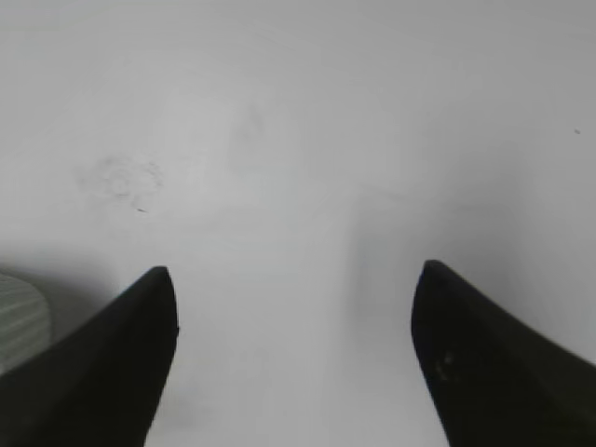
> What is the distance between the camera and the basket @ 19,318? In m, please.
0.333 meters
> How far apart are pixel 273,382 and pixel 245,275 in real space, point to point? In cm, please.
8.6 centimeters
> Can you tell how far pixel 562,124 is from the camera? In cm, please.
34.0 centimeters
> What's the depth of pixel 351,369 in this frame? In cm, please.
35.2 centimeters
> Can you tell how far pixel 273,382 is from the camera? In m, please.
0.353 meters
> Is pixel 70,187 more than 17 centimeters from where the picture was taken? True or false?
True
